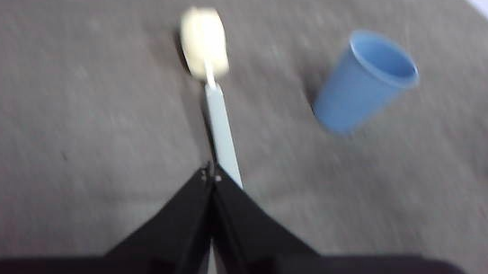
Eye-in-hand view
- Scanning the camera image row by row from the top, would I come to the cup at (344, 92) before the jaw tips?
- Yes.
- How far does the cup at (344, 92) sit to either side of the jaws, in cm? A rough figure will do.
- It comes to 15 cm to the right.
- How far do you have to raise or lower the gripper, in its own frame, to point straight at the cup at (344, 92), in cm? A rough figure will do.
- Go 9 cm down.
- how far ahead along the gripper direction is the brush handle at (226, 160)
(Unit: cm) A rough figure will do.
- Approx. 23 cm.
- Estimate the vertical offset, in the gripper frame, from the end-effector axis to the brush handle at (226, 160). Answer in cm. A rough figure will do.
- Move the gripper 12 cm down.
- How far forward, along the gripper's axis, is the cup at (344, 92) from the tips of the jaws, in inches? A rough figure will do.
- Close to 12 in.
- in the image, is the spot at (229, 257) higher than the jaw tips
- No.
